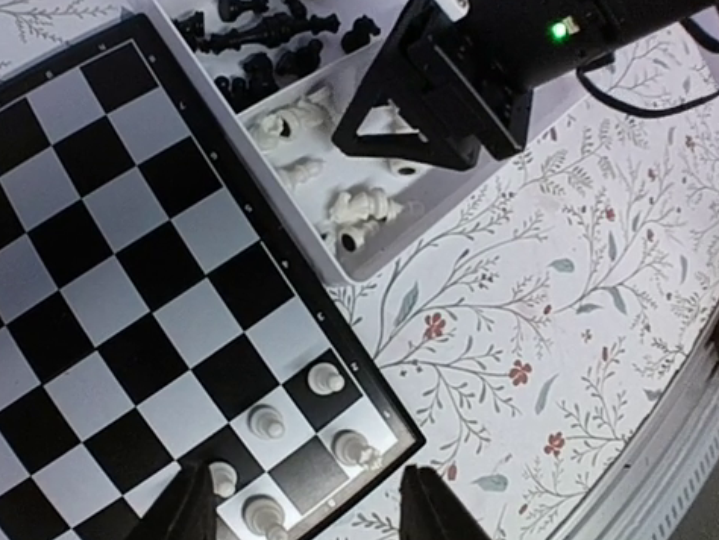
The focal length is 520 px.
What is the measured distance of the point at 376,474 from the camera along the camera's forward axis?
0.261 meters

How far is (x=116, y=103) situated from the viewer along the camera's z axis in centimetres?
22.7

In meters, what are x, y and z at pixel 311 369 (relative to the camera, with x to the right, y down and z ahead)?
(-0.023, 0.049, 0.250)

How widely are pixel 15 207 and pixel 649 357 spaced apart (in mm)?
451

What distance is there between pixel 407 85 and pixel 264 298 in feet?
0.393

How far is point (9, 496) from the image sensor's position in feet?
0.614

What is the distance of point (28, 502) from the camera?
19.0 cm

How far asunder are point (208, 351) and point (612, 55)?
0.719ft

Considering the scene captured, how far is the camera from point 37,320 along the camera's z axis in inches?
7.98

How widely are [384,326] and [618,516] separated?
0.265 metres

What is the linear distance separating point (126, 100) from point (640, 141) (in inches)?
16.30

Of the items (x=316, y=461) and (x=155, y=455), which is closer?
(x=155, y=455)

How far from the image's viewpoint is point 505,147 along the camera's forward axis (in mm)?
201

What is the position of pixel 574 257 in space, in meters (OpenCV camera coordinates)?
(0.156, -0.007, 0.356)

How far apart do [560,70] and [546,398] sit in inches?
8.82

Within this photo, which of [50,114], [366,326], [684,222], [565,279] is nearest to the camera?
[50,114]

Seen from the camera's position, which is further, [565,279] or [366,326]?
[565,279]

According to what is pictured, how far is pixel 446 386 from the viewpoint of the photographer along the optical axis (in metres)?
0.302

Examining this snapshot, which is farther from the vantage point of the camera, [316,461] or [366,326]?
[366,326]

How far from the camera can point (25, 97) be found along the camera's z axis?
0.208 m

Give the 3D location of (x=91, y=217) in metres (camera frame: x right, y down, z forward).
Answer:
(-0.125, -0.023, 0.218)

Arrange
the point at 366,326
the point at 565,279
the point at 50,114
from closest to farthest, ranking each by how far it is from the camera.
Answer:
1. the point at 50,114
2. the point at 366,326
3. the point at 565,279

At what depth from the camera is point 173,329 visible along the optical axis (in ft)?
0.750
